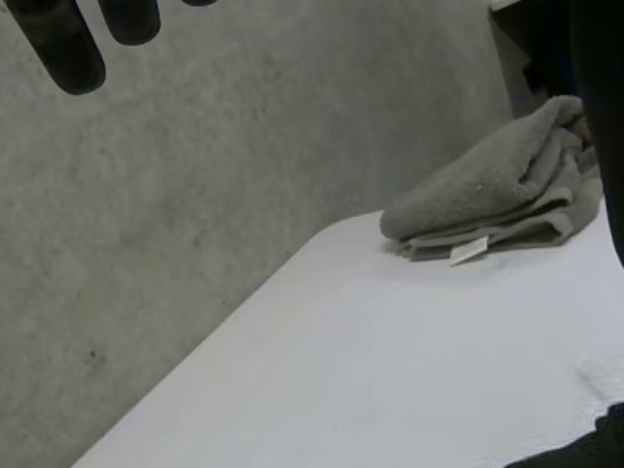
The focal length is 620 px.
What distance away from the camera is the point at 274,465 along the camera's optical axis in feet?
1.523

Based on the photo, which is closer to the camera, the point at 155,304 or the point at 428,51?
the point at 155,304

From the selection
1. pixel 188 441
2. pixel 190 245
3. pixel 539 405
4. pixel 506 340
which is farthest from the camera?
pixel 190 245

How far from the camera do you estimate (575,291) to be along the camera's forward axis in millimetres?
482

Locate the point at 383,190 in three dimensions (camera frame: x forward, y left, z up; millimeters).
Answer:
(1150, -132, 81)

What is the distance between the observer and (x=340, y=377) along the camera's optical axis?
1.766 feet

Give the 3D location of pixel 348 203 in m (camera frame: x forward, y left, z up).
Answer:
(1.067, -0.063, 0.053)

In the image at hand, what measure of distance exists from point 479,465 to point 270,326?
1.266ft

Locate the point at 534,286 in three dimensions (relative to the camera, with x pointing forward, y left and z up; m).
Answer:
(0.518, -0.187, -0.045)

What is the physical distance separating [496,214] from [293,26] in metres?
0.581

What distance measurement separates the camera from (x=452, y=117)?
140.3 cm

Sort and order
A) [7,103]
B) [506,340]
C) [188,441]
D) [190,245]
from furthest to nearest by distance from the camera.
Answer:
[190,245], [7,103], [188,441], [506,340]

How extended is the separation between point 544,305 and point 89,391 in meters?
0.477

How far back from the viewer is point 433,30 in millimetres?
1406

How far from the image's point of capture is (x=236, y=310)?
2.751 ft

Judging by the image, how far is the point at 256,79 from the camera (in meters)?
0.950

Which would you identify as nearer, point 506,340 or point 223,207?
point 506,340

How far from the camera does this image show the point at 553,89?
5.911 ft

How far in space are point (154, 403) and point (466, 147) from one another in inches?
39.16

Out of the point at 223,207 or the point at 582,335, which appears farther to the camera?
the point at 223,207

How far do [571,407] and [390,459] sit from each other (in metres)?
0.119

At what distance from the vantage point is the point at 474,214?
614 mm

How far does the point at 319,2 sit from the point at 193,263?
0.563 m
